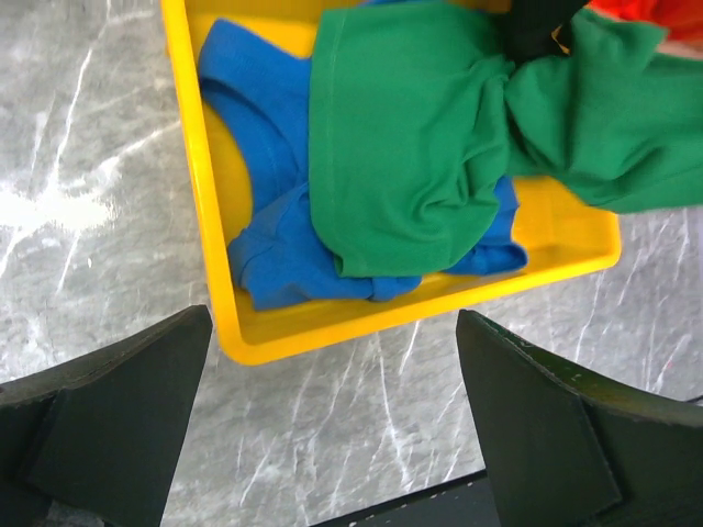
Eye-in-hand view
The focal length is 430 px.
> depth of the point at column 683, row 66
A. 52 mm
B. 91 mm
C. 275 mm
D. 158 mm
C
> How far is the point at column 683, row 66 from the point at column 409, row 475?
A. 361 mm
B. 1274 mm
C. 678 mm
A
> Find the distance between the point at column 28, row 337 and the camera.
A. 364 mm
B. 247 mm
B
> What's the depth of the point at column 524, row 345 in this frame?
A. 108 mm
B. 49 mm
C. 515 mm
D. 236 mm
A
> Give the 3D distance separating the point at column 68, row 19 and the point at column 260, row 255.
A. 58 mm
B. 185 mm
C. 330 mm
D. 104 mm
B
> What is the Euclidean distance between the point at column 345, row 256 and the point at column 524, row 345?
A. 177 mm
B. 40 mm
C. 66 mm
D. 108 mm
A
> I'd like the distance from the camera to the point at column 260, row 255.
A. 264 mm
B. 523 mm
A
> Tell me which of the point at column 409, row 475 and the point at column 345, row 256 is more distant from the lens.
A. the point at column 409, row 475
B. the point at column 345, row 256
A
